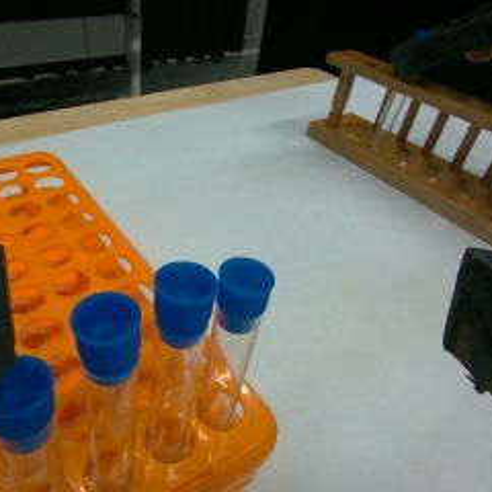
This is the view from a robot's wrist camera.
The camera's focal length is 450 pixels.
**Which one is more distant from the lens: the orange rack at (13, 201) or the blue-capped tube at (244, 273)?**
the orange rack

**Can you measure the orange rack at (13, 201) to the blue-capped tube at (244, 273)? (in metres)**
0.18 metres

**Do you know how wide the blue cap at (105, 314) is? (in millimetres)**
14 millimetres

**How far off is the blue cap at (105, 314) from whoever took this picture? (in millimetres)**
107 millimetres

